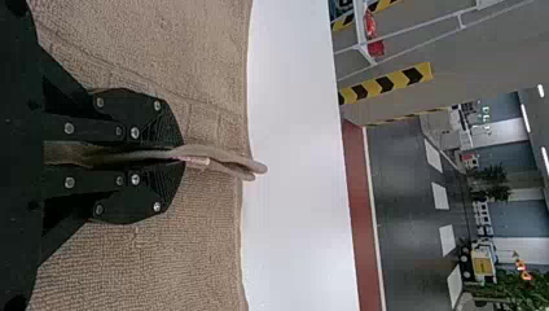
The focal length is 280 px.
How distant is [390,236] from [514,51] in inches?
90.31

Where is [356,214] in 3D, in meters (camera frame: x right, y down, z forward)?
(0.732, 0.565, 2.639)

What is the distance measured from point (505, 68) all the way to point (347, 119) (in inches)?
50.13

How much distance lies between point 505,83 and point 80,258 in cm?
262.9

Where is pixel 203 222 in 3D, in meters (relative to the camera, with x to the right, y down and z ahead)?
(-0.060, 0.054, 0.223)

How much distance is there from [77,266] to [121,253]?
0.023 m

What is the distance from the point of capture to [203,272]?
0.215m

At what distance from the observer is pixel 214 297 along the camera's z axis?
21.8 cm

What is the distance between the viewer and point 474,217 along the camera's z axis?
12.170 m

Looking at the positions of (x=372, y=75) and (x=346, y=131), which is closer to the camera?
(x=372, y=75)

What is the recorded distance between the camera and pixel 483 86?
6.735 feet

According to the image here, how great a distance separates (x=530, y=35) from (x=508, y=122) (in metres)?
12.243

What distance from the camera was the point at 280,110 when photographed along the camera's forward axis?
0.349 m

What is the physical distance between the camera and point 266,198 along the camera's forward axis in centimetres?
29.8

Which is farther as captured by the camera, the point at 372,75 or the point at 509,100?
the point at 509,100

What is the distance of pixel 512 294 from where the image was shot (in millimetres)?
6473

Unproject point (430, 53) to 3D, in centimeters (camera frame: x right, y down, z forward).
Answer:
(99.8, -66.1, 183.4)

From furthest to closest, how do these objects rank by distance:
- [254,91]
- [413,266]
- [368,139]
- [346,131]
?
[413,266] > [368,139] > [346,131] > [254,91]

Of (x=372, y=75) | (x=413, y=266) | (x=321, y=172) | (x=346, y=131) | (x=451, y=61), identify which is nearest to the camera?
(x=321, y=172)

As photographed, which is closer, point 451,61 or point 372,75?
point 451,61

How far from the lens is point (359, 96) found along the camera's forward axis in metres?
2.149

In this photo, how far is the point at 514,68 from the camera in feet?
5.939

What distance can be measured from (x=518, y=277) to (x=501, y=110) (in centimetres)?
716.4
